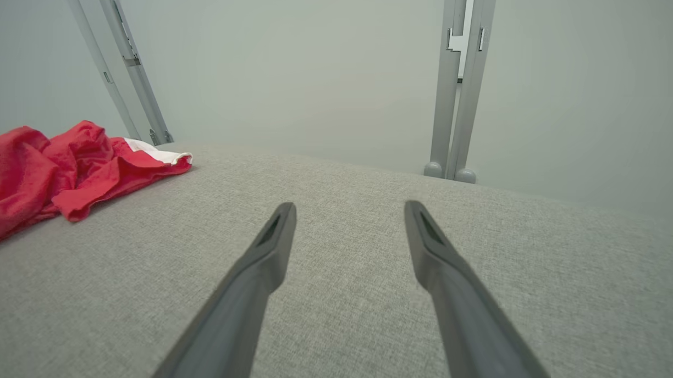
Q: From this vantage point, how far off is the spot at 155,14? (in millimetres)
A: 792 mm
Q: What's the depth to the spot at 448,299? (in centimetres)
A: 7.1 cm
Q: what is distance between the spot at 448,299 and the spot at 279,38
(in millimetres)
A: 712 mm
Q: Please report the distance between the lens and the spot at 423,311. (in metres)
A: 0.152 m
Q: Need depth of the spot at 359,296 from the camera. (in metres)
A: 0.164 m
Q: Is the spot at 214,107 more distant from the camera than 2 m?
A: no
